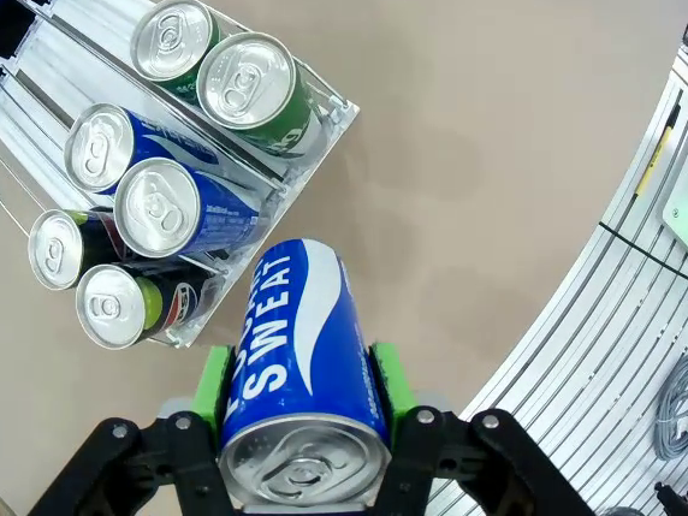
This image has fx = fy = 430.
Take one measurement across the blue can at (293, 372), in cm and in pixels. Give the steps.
True size ≈ 4.1 cm
Endpoints: (233, 372), (371, 372)
Size in the image = 371 − 233 = 138 px
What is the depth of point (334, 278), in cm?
17.3
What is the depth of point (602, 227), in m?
0.429
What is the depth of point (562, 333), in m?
0.437
